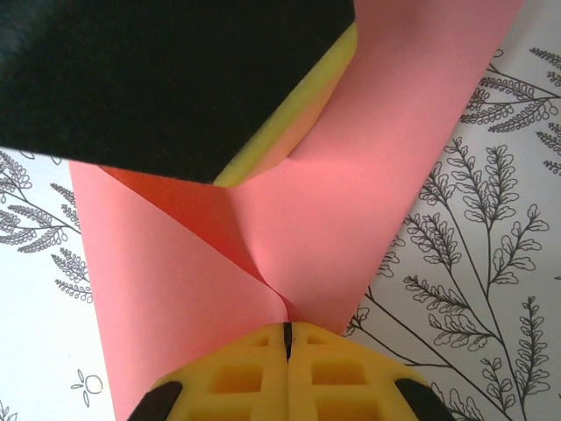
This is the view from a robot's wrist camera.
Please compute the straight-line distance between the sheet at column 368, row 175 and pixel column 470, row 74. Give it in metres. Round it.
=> roughly 0.04 m
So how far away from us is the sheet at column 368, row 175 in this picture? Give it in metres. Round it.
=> roughly 0.09 m
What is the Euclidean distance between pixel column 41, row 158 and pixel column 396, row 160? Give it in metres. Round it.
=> roughly 0.11 m
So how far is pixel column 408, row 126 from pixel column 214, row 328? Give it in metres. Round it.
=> roughly 0.08 m
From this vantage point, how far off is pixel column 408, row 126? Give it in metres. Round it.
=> roughly 0.09 m
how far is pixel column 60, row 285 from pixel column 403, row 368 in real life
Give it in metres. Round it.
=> roughly 0.10 m
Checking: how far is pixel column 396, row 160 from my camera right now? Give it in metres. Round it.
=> roughly 0.09 m
